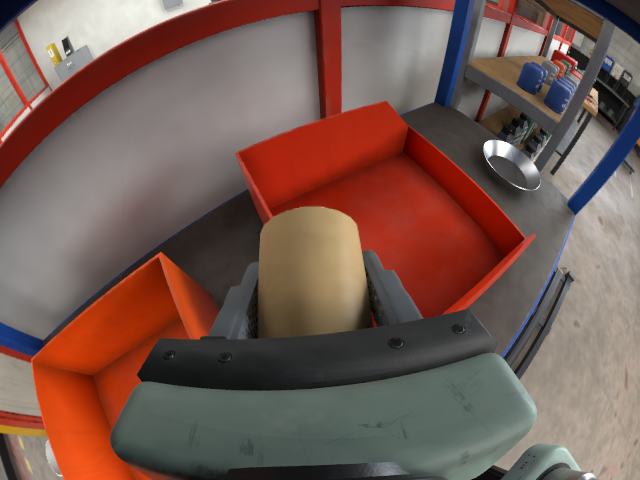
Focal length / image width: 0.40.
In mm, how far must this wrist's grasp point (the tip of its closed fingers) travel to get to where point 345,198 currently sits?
257

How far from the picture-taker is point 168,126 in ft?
1.127

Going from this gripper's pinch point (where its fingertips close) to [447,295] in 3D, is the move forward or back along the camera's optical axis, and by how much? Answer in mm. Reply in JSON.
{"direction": "forward", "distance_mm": 147}

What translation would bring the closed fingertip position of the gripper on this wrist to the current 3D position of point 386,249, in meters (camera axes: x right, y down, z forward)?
(0.099, -0.006, 0.188)

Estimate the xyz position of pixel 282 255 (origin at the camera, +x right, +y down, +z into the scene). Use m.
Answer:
(-0.018, 0.007, 0.119)

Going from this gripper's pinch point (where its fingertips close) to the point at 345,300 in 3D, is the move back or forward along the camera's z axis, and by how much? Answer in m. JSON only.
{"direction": "back", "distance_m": 0.055}

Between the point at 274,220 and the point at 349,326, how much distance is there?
67 millimetres

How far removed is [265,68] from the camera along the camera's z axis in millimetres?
374

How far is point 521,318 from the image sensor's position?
0.925 feet

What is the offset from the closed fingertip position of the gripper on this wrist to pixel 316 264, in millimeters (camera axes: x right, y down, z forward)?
(3, -8, -49)

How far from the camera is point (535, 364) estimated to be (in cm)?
91.0

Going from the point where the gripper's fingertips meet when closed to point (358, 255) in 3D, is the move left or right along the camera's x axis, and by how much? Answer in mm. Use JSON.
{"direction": "right", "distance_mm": 25}

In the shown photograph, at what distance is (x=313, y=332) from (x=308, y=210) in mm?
61

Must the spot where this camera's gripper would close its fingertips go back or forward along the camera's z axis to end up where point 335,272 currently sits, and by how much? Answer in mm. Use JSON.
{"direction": "back", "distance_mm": 49}

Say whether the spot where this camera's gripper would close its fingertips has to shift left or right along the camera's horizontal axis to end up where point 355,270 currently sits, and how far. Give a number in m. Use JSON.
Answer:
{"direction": "right", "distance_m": 0.022}

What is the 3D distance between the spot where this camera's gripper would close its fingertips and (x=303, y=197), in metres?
0.259

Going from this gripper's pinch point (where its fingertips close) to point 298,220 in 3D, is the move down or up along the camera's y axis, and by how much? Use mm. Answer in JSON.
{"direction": "up", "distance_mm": 29}

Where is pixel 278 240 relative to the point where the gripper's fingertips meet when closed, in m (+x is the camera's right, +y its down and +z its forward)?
(-0.016, -0.019, -0.038)

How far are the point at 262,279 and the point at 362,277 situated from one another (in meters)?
0.050

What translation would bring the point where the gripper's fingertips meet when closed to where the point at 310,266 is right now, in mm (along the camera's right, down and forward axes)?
(0, -8, -50)
